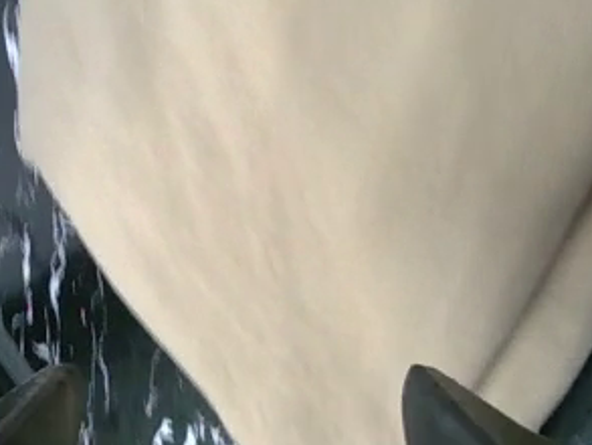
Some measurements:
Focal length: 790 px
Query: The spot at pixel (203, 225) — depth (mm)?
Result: around 236 millimeters
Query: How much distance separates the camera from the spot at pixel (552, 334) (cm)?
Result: around 16.4 centimeters
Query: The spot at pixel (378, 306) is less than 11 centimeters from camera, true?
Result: no
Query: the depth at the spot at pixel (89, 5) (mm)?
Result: around 262 millimeters
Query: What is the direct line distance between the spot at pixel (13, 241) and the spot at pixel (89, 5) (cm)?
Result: around 20.7 centimeters
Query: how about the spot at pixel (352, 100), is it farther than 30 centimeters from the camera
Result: no
